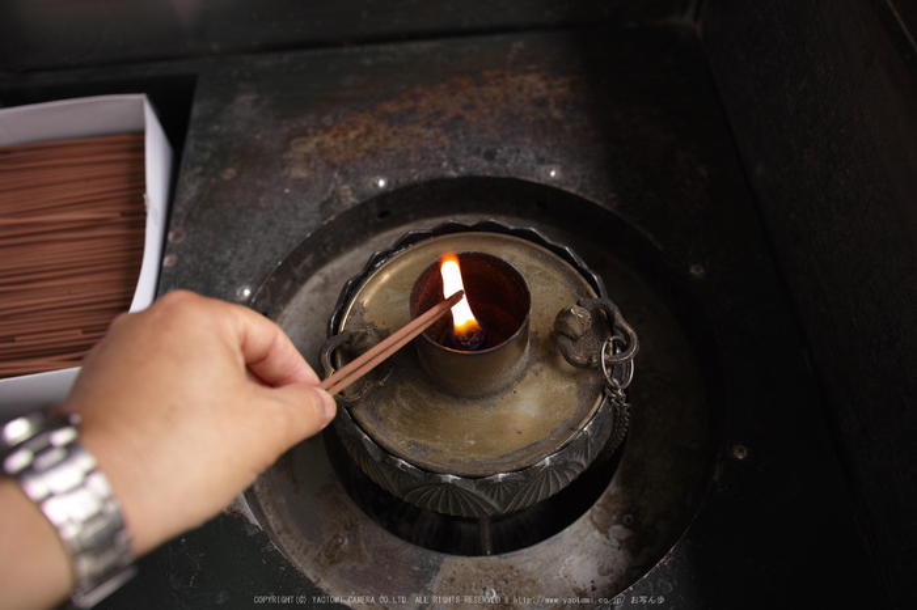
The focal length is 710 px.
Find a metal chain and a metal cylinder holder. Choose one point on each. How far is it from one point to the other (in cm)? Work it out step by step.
Metal chain: at (618, 414), depth ≈ 38.4 cm
Metal cylinder holder: at (485, 389), depth ≈ 36.8 cm
Gap in the image plane ≈ 7.4 cm
Depth gap = 38.4 − 36.8 = 1.6 cm
Total distance = √(gap in the image plane² + depth gap²) = √(7.4² + 1.6²) = 7.6 cm
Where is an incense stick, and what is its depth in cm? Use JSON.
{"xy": [387, 347], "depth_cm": 33.5}
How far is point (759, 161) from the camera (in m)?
0.489
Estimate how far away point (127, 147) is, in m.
0.536
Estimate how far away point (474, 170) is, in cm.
50.8
